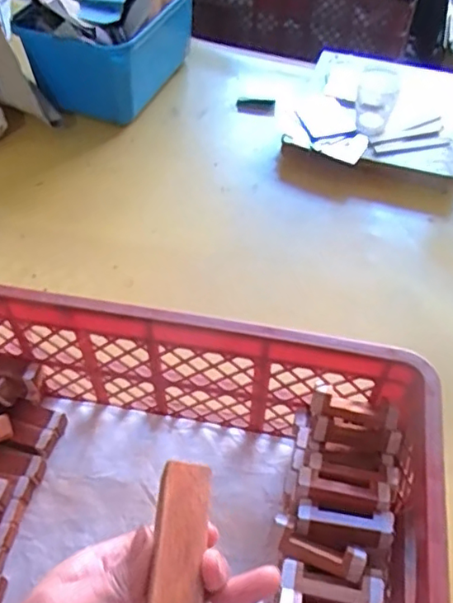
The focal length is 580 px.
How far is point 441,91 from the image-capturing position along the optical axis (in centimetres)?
99.8

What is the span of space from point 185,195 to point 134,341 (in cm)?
39.0

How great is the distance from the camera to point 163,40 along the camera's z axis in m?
1.003

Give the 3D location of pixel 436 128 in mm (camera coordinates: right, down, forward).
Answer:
(344, -284, 953)

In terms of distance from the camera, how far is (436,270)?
80.3 cm

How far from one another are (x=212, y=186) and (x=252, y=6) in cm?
81.2

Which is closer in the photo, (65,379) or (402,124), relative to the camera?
(65,379)

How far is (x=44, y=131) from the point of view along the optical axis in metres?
0.946

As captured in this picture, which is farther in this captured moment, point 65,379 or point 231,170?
point 231,170

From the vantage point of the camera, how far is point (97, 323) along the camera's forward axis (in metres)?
0.540

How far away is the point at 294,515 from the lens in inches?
19.06

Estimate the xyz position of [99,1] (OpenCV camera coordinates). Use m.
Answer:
(-0.212, -0.501, 0.982)

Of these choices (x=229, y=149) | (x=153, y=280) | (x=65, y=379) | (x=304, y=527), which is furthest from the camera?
(x=229, y=149)

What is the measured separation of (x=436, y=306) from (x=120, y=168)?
52.3 centimetres

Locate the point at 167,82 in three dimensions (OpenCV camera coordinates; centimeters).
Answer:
(-10.8, -40.5, 108.2)

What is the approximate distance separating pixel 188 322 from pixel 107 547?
26.1cm

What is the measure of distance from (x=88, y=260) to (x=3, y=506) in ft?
1.165

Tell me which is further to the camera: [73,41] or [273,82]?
[273,82]

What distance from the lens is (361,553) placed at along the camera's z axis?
0.455 m

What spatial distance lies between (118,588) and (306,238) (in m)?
0.647

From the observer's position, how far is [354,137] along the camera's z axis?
36.21 inches

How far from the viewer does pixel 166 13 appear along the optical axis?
96.9 cm

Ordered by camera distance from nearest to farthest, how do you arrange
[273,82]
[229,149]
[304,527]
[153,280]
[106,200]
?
[304,527], [153,280], [106,200], [229,149], [273,82]
